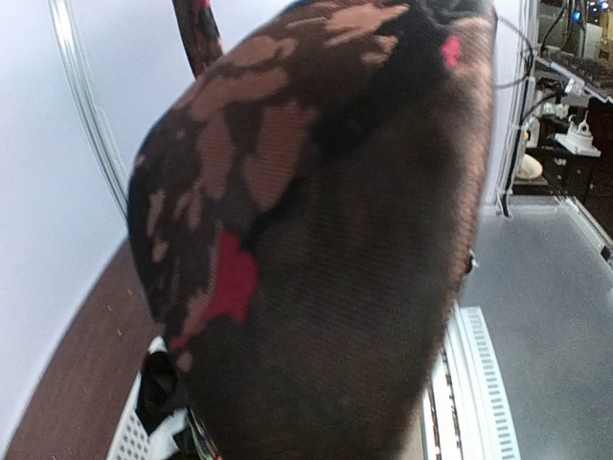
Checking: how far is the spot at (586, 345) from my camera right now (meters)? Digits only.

0.401

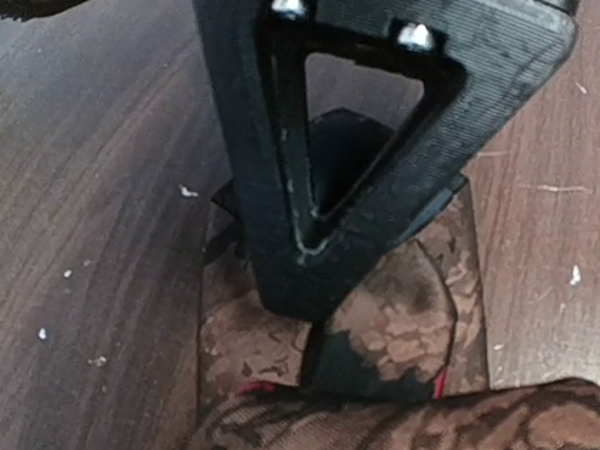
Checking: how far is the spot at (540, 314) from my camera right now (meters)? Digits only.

0.122

